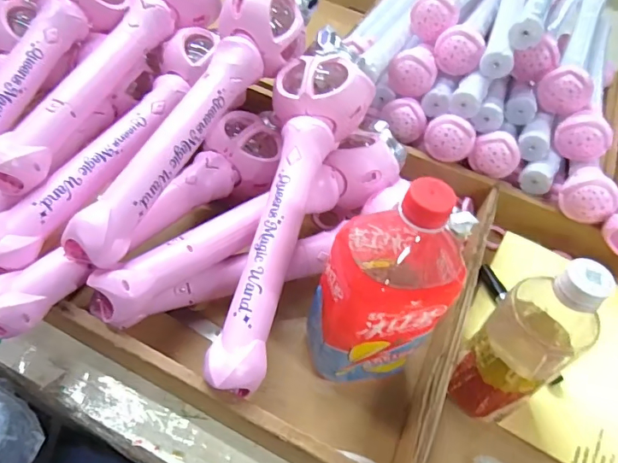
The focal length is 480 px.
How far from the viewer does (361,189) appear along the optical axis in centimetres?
51.1

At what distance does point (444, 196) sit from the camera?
0.983ft

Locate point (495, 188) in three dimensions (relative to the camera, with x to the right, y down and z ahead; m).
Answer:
(0.212, -0.049, 0.564)

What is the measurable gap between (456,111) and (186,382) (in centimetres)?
40.7

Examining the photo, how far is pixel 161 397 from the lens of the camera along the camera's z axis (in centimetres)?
41.0

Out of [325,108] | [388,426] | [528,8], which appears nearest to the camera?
[388,426]

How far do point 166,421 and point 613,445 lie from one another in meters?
0.391

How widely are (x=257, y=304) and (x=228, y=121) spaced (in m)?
0.231

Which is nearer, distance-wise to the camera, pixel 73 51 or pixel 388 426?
pixel 388 426

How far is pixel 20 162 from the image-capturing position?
0.375m

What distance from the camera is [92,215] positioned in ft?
1.187

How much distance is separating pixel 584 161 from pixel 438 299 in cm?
32.8

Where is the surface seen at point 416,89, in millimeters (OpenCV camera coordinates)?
(125, -166, 571)

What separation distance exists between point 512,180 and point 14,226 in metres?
0.522

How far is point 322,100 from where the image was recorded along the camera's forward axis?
0.470m

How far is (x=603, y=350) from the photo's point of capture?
1.618ft

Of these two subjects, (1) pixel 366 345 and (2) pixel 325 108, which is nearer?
(1) pixel 366 345

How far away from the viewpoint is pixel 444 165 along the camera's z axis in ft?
1.923

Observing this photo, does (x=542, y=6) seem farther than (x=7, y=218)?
Yes

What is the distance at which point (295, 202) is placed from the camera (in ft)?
1.408

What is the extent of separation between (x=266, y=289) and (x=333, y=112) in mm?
195

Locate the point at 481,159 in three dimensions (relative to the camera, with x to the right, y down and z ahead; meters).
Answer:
(0.197, -0.083, 0.565)

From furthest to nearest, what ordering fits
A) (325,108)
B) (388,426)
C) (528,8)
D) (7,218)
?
(528,8) → (325,108) → (388,426) → (7,218)
